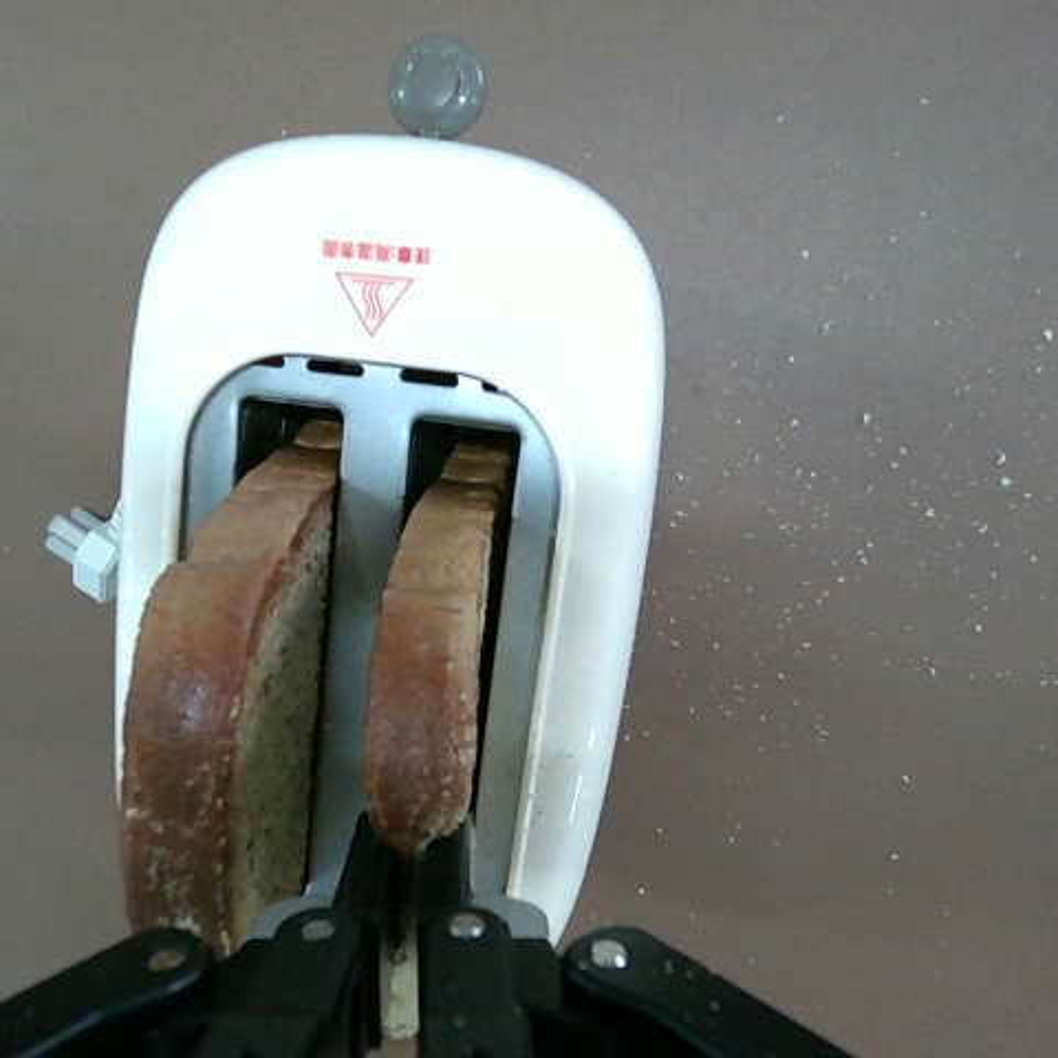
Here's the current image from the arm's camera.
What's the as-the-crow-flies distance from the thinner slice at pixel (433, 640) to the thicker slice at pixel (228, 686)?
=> 0.033m
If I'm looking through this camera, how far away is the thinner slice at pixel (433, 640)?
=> 0.137m
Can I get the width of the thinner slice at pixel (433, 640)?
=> 0.018m
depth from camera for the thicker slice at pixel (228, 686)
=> 0.133m
